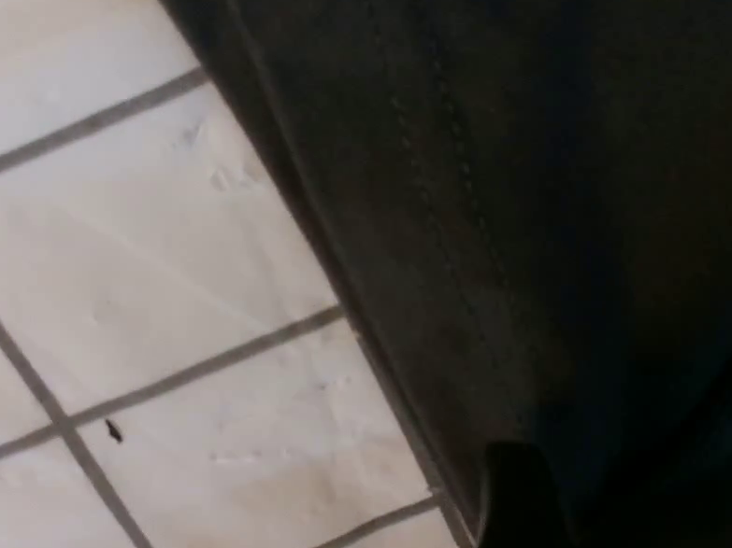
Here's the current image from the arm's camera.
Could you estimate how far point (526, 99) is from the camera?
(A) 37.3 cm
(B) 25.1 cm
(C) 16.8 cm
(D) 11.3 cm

D

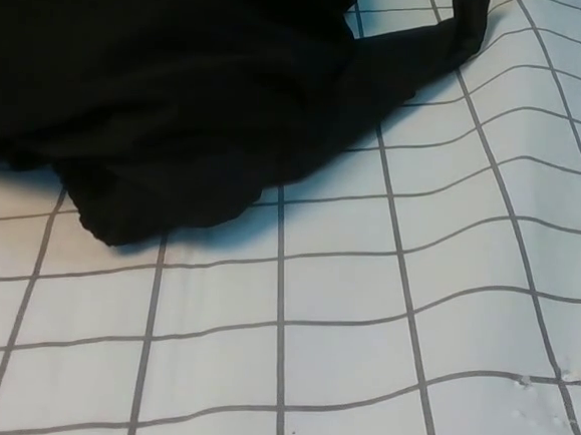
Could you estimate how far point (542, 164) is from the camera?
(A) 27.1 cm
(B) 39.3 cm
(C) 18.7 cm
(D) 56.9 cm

B

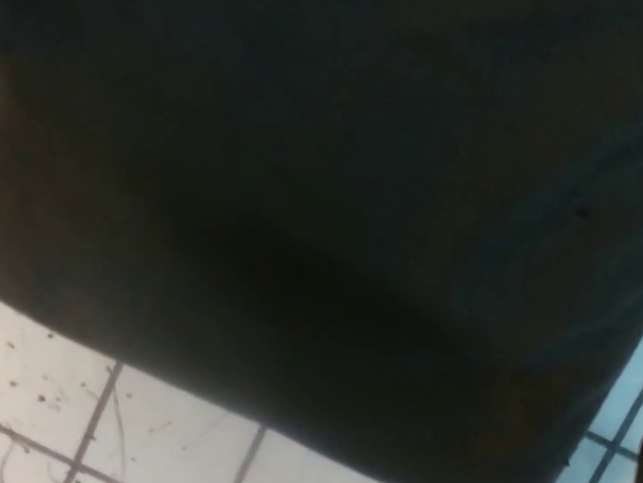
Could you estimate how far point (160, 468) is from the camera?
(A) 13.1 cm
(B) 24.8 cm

B

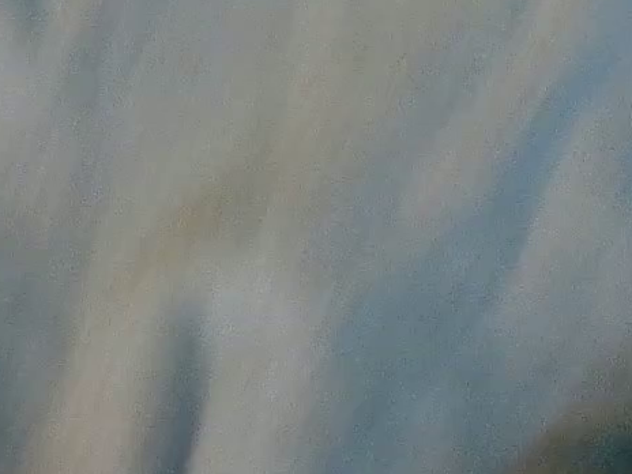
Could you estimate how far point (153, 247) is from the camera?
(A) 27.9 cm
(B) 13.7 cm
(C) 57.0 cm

B

